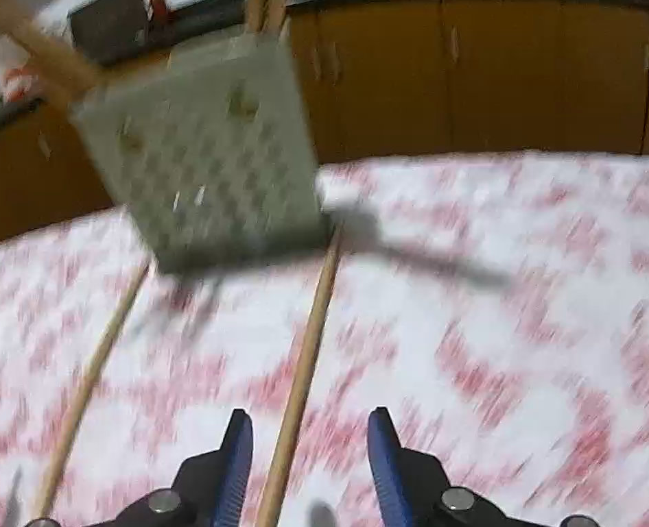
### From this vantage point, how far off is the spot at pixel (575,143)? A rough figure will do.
133 cm or so.

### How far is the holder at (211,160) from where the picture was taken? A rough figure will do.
Close to 24 cm.

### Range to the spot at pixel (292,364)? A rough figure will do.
The spot at pixel (292,364) sits about 22 cm away.

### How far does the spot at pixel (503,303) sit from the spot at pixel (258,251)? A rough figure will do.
It's about 16 cm.

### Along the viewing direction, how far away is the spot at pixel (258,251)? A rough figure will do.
Somewhere near 29 cm.

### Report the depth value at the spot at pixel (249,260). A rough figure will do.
The camera is 29 cm from the spot at pixel (249,260).

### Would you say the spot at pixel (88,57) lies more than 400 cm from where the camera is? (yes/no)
no

